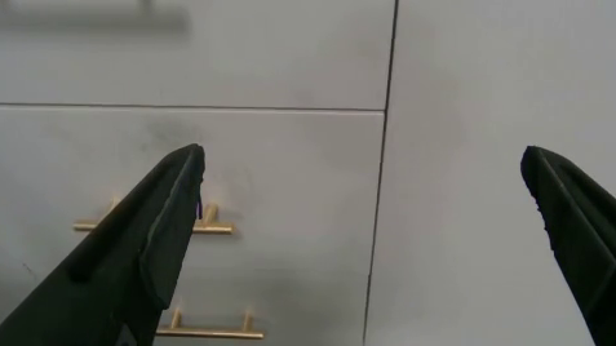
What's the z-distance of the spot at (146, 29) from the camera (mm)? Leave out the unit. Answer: 296
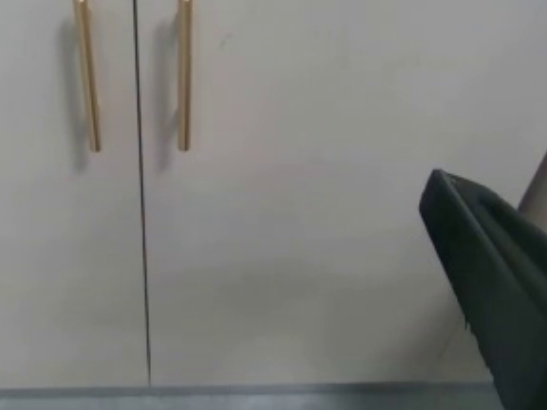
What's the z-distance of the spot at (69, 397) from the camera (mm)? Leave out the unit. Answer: 1033
